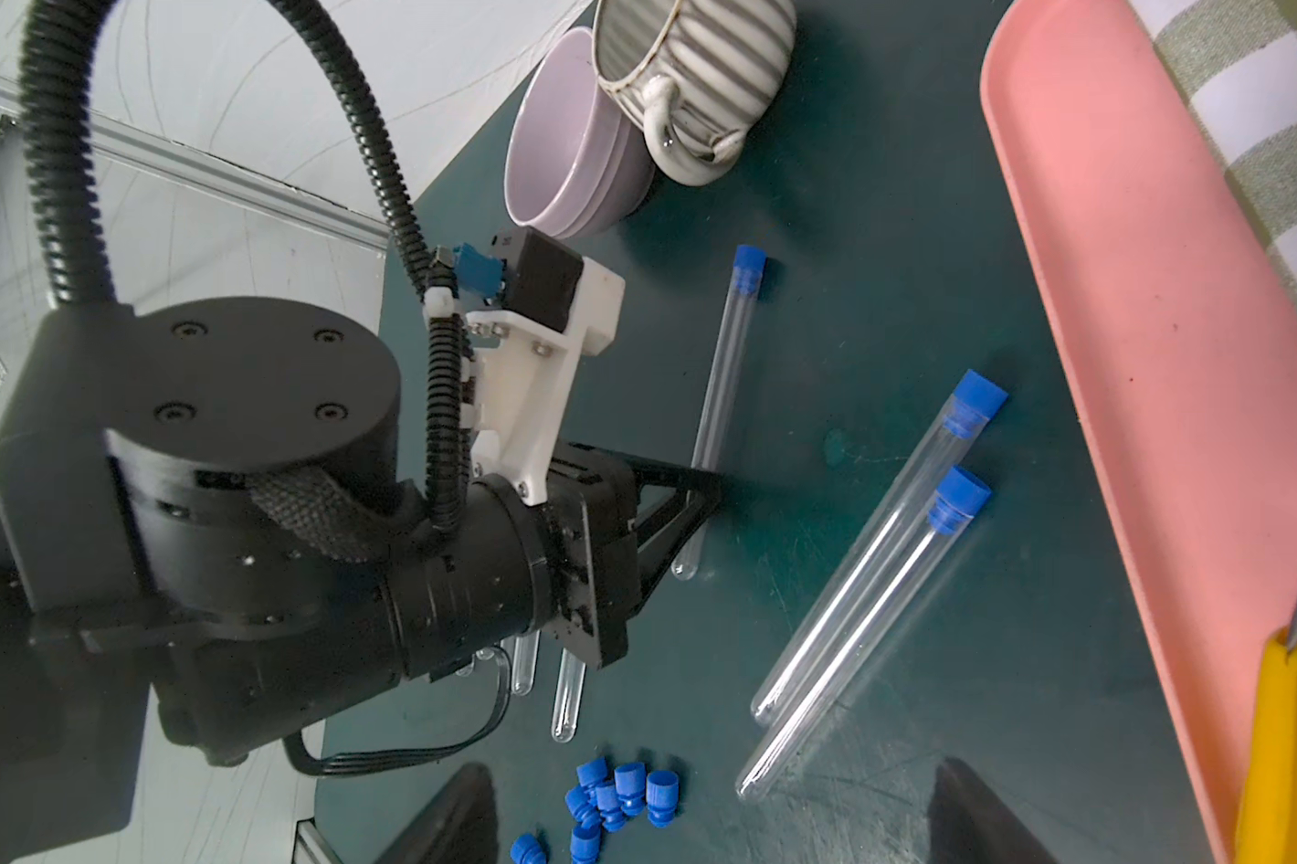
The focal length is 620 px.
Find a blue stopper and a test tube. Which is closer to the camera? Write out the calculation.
Blue stopper: at (525, 849), depth ≈ 37.3 cm
Test tube: at (975, 401), depth ≈ 21.9 cm
Depths: 21.9 < 37.3
Closer: test tube
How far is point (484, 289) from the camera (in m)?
0.209
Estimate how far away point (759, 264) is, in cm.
32.1
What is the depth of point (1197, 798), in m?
0.156
